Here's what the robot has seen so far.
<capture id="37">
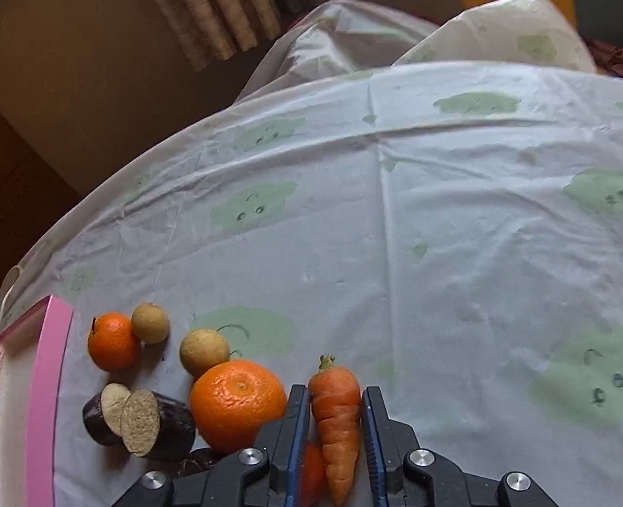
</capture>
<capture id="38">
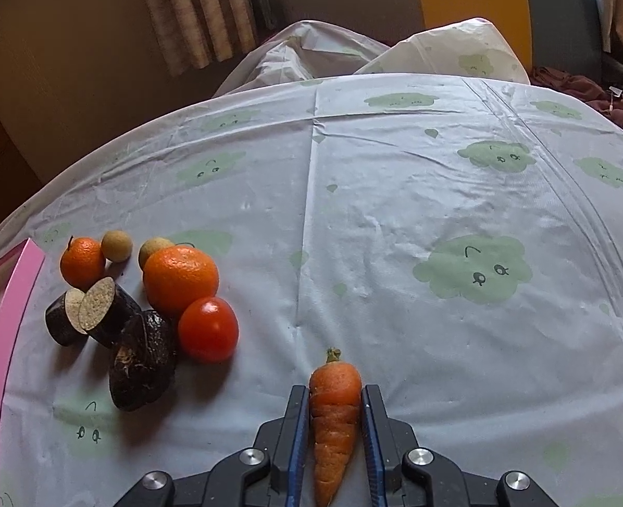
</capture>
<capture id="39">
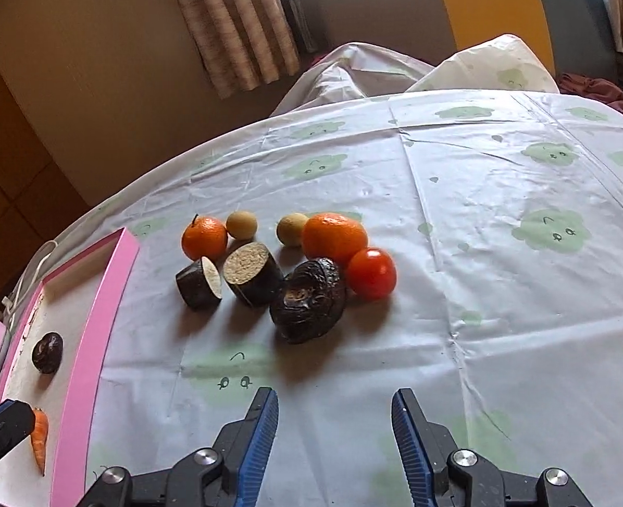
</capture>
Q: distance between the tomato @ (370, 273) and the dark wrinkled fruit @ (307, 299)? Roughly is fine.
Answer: Approximately 4 centimetres
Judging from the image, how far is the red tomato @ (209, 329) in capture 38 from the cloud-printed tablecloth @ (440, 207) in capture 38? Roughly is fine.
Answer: Approximately 14 centimetres
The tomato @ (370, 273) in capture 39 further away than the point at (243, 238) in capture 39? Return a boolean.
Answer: False
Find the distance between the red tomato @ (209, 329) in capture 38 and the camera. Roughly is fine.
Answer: Approximately 13 centimetres
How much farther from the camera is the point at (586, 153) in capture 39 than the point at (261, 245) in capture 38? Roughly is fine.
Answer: 3 centimetres
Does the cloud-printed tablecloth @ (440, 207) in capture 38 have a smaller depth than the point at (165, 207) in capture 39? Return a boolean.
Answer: True
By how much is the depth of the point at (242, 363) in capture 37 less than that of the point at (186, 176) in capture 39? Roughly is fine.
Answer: 29 centimetres
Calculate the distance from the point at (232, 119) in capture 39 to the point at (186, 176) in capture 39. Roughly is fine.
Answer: Approximately 93 centimetres
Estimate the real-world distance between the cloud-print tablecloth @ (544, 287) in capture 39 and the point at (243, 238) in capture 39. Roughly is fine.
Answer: Approximately 22 centimetres
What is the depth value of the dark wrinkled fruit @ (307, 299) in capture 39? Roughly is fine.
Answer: Approximately 16 centimetres
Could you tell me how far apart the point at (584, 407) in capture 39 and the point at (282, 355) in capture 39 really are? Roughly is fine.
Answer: Approximately 16 centimetres
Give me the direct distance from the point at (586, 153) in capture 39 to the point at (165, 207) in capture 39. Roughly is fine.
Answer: Approximately 47 centimetres
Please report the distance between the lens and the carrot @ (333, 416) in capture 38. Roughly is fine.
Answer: Approximately 10 centimetres
